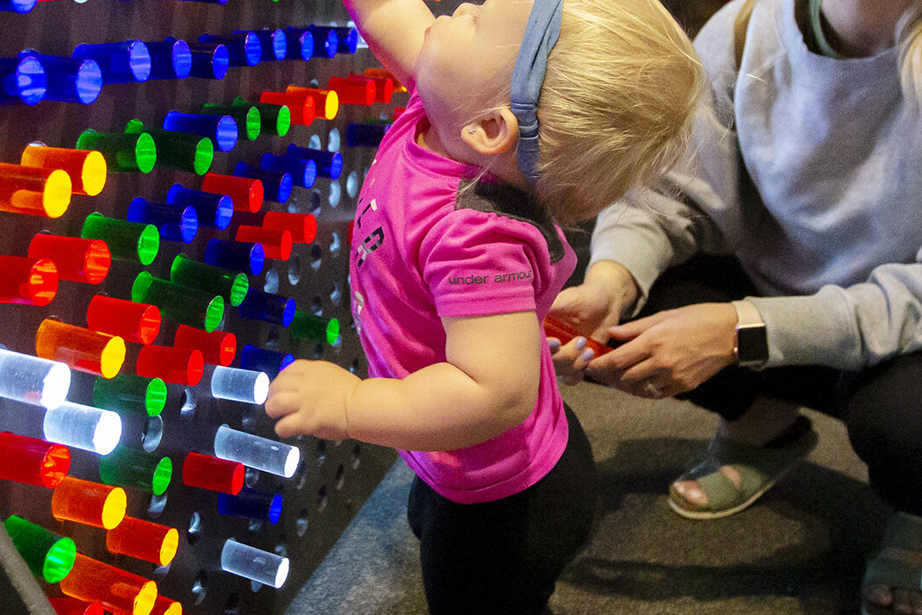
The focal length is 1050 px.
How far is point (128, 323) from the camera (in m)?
0.721
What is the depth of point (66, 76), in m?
0.679
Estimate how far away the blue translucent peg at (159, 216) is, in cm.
80.4
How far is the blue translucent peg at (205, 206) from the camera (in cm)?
85.1
